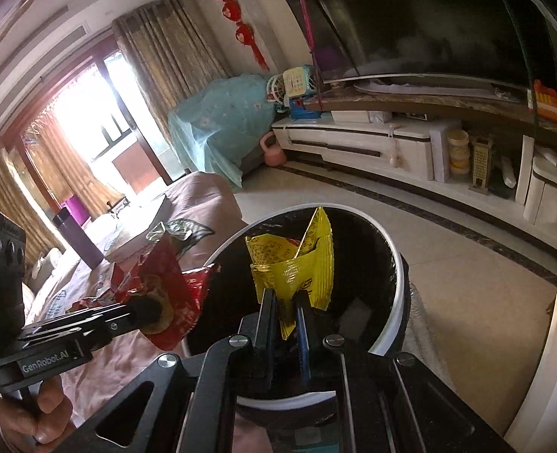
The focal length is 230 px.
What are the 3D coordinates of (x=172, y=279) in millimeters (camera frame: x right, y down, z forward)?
(-72, 35, 144)

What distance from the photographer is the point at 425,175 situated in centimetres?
77.7

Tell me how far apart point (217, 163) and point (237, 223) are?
1.27 metres

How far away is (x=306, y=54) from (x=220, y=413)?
1754mm

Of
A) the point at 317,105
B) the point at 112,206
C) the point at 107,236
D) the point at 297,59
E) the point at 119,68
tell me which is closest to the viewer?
the point at 107,236

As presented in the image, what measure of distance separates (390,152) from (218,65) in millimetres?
2198

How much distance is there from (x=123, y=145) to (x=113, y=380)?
3.99 meters

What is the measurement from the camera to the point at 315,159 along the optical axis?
143.2 cm

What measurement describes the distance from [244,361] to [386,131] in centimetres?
98.4

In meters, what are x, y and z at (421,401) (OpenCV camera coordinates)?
(0.040, 0.049, 0.042)

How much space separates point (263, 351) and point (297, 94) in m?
1.50

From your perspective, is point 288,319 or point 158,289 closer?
point 288,319

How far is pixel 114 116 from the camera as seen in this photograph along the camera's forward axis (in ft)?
9.15

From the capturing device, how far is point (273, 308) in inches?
3.89

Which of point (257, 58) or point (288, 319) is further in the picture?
point (257, 58)

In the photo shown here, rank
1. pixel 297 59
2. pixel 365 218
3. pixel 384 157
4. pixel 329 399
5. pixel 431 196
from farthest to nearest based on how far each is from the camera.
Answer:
pixel 297 59 → pixel 384 157 → pixel 431 196 → pixel 365 218 → pixel 329 399

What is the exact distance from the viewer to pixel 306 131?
128.4 centimetres

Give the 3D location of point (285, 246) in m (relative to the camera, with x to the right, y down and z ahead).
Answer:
(0.004, 0.012, 0.138)

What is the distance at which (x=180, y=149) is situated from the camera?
6.789ft

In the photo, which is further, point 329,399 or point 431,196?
point 431,196

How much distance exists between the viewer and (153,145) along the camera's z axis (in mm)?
2222

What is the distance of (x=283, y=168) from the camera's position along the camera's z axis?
1.67 meters

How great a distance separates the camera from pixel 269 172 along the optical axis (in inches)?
67.23
